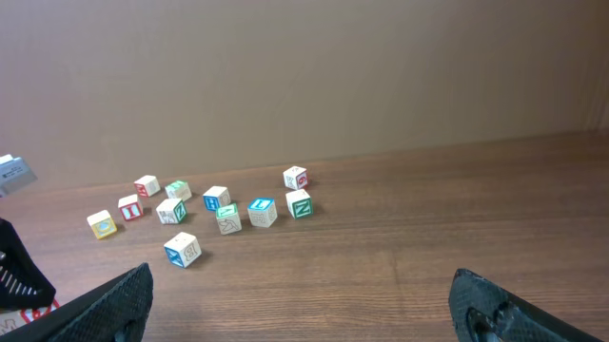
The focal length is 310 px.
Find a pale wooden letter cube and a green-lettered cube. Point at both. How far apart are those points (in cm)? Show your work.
Pale wooden letter cube: pixel (226, 213), depth ≈ 44.3 cm
Green-lettered cube: pixel (299, 199), depth ≈ 45.1 cm
Gap in the image plane ≈ 10.6 cm
Depth gap = 45.1 - 44.3 = 0.8 cm
Distance = √(gap in the image plane² + depth gap²) = √(10.6² + 0.8²) = 10.6 cm
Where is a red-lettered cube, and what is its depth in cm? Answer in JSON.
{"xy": [129, 204], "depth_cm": 51.8}
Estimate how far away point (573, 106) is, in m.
0.568
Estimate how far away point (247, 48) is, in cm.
55.1
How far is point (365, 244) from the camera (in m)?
0.382
